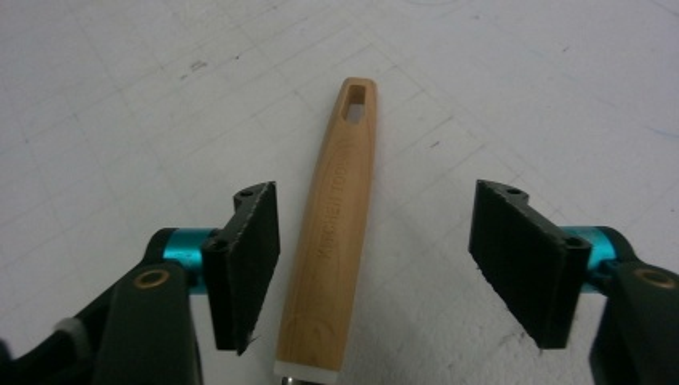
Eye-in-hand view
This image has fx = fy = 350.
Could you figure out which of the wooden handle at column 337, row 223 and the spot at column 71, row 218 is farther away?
spot at column 71, row 218
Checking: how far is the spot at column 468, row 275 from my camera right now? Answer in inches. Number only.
5.0
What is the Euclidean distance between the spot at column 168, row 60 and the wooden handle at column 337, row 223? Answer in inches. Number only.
5.3
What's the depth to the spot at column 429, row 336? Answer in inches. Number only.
4.7
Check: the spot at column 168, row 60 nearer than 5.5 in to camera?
no
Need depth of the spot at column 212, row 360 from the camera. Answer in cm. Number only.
11.9
